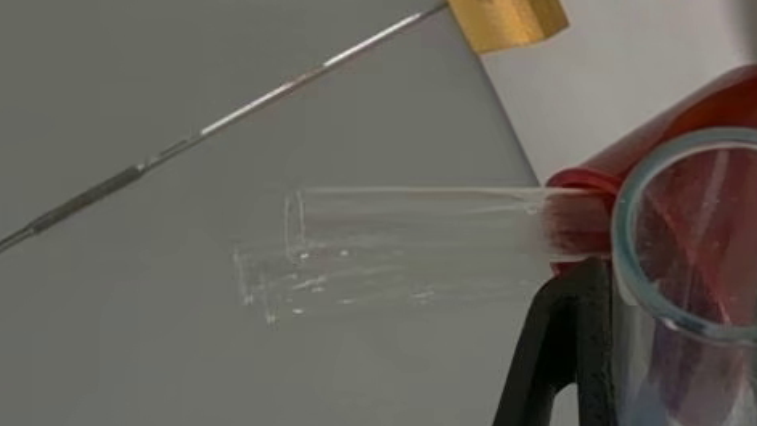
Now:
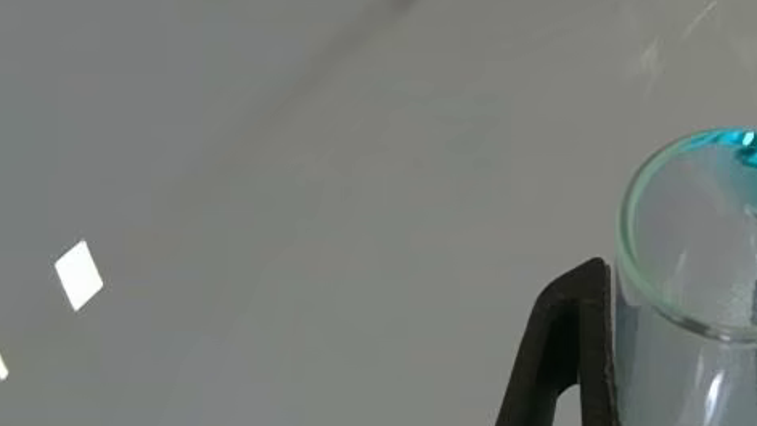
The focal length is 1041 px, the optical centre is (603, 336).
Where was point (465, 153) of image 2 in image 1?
[89, 392]
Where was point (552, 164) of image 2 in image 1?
[186, 413]
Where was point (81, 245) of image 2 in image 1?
out of view
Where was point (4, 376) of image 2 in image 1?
out of view
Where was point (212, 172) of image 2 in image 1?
out of view
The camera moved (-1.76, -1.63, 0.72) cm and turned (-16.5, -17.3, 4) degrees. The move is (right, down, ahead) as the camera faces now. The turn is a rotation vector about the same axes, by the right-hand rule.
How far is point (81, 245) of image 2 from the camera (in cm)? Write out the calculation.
Match in image 1: out of view, so can't triangulate
Depth ≈ 41.1 cm
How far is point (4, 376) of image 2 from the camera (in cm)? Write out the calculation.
Match in image 1: out of view, so can't triangulate
Depth ≈ 42.4 cm
